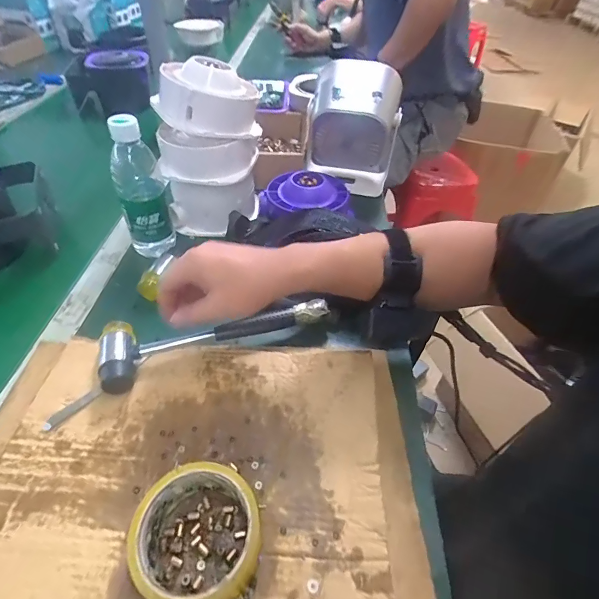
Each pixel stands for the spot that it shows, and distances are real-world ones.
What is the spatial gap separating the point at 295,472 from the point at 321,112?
20.14 inches

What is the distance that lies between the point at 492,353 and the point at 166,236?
45.7 centimetres

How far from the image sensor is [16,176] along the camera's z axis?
555 mm

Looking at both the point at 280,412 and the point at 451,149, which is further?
the point at 451,149

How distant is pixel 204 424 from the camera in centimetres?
36.2

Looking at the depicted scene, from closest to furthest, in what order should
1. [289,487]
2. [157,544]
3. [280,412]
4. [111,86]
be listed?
[157,544] < [289,487] < [280,412] < [111,86]

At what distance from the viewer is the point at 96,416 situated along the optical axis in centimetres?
36.2

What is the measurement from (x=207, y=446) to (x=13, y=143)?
0.933m

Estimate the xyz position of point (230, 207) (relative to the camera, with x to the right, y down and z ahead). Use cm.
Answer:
(-10.5, -13.9, 56.0)

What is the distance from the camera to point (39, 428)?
350mm

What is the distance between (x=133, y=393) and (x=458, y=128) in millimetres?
1311

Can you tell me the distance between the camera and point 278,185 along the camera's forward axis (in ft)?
1.977

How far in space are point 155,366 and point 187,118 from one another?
0.313 metres

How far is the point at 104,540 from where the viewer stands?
0.957 ft

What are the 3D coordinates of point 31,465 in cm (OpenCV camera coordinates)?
(-23.6, 14.6, 32.5)

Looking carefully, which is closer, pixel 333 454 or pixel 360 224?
pixel 333 454

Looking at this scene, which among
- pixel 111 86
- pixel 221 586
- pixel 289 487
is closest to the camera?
pixel 221 586

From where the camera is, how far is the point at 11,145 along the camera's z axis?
0.864 metres

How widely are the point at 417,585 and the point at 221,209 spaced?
49.2cm

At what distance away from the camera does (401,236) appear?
1.178 feet

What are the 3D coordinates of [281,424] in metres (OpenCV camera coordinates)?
(-0.018, 0.122, 0.363)

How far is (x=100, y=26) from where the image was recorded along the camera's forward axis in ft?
3.800

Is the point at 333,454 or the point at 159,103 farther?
the point at 159,103
